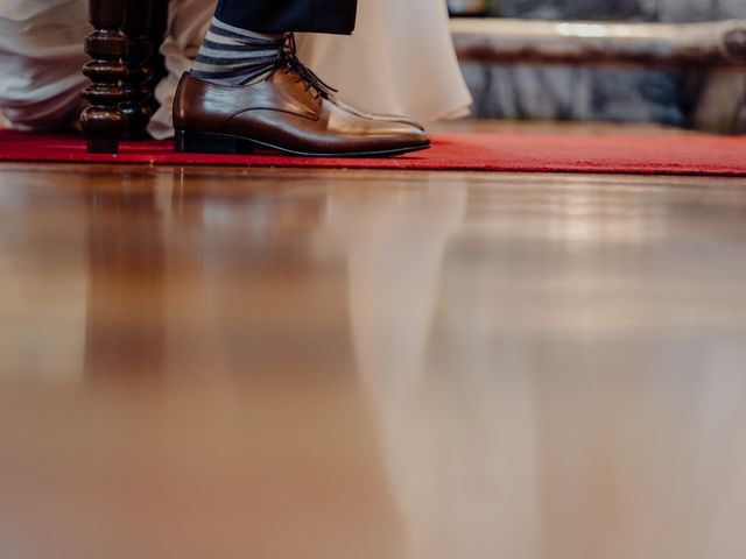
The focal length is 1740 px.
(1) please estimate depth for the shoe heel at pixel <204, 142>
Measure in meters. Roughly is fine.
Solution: 2.09
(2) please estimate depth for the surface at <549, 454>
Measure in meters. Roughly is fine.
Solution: 1.01
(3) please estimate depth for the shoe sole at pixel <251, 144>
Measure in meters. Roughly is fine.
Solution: 2.09
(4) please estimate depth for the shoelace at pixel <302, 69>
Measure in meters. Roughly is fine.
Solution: 2.07
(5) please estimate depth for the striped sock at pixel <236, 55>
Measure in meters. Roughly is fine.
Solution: 2.03
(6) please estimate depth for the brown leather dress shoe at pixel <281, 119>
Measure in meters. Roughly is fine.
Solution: 2.04
